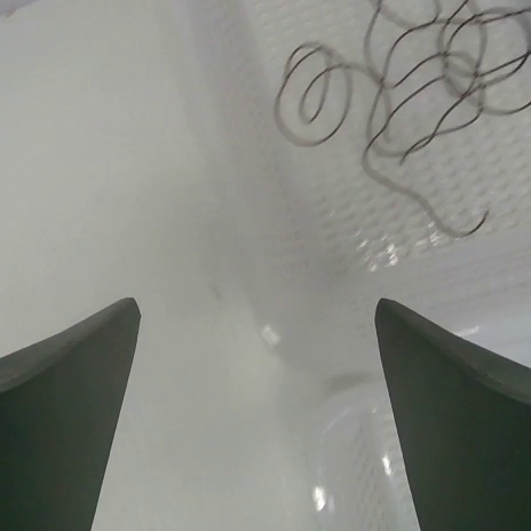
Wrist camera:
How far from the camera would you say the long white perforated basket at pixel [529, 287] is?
0.330 meters.
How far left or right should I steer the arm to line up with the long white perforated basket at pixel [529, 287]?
0.199 meters to the right.
